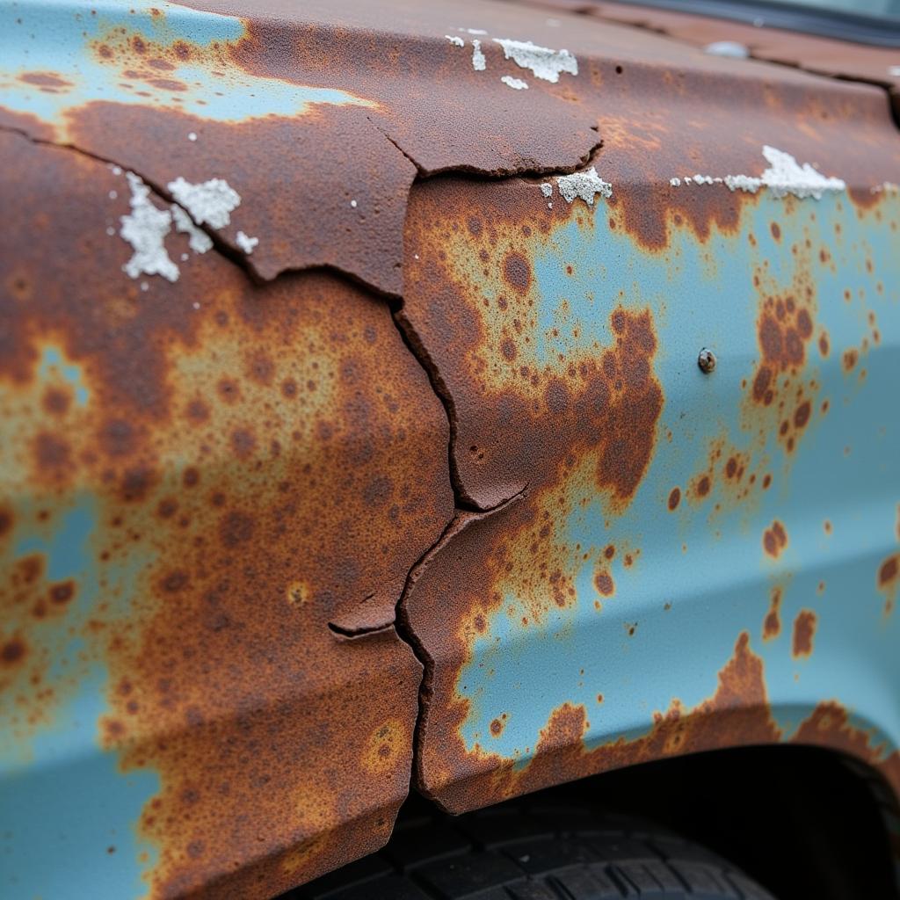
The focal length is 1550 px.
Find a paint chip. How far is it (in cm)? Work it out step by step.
Pixel: (776, 178)
Opposite edges: (670, 180), (845, 182)
Size in pixels = √((845 − 670)² + (182 − 180)²) = 175 px
Actual size ≈ 8.5 cm
Distance from the camera = focal length × actual size / size in pixels = 1550 × 8.5 / 175 = 75.3 cm
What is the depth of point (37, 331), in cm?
53.3
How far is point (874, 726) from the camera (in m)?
0.791
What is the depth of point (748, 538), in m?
0.734
